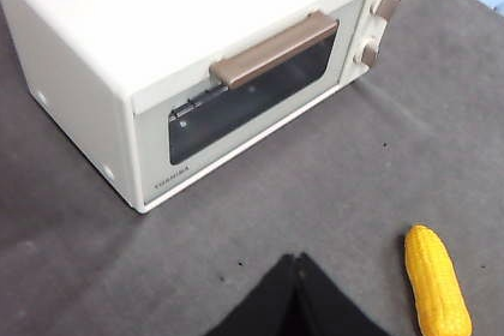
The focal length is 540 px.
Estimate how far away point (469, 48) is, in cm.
81.9
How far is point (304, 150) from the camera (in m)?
0.653
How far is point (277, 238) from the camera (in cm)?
57.7
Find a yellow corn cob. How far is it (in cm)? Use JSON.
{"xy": [442, 310], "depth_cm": 51.6}
